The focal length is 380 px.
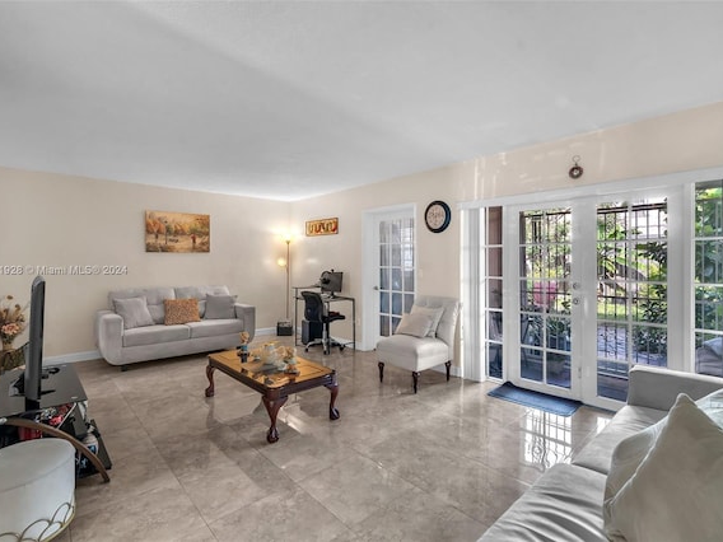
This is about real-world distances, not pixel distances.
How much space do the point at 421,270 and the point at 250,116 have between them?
8.30ft

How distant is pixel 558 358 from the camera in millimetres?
3463

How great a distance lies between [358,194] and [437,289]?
6.15 feet

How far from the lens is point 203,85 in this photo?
2.34 meters

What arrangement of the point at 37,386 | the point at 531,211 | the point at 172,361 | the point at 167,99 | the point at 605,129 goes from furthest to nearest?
1. the point at 172,361
2. the point at 531,211
3. the point at 605,129
4. the point at 167,99
5. the point at 37,386

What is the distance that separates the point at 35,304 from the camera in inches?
83.7

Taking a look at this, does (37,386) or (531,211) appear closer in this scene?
(37,386)

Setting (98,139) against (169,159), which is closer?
(98,139)

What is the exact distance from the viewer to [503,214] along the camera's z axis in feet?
12.4

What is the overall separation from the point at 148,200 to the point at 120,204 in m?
0.34

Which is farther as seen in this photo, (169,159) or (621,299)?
(169,159)

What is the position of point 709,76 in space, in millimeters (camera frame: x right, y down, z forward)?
(2072, -1155, 2172)

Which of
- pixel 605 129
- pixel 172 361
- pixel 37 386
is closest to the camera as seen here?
pixel 37 386

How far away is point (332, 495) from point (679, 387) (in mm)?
2005

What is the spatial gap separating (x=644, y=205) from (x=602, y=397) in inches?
64.4

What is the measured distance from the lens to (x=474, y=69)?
2.10 metres

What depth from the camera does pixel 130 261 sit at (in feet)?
17.1

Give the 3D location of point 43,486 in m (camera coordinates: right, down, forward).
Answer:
(-1.35, 0.92, 1.63)

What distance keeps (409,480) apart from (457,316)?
212 cm

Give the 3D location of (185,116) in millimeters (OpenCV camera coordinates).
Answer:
(-1302, -1145, 2815)

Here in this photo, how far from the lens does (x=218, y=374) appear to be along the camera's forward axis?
4227 millimetres

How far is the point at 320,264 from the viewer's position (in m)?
6.09

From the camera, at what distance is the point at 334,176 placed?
4.66 meters
